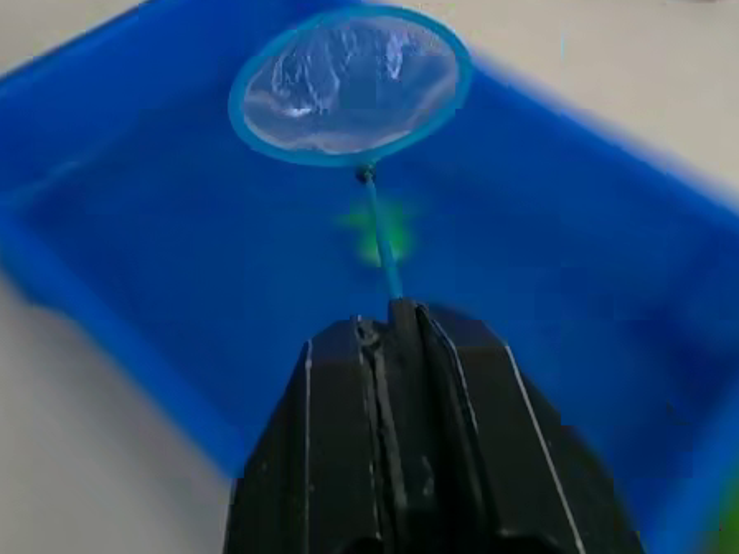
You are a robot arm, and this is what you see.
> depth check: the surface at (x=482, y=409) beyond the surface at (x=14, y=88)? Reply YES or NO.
NO
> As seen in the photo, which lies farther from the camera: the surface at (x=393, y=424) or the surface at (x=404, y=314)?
The surface at (x=404, y=314)
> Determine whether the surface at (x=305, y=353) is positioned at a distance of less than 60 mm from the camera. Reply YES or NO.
NO
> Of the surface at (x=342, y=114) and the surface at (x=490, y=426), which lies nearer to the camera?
The surface at (x=490, y=426)
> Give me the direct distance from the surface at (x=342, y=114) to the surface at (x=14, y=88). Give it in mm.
162 mm
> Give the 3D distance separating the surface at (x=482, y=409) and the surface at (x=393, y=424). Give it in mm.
9 mm
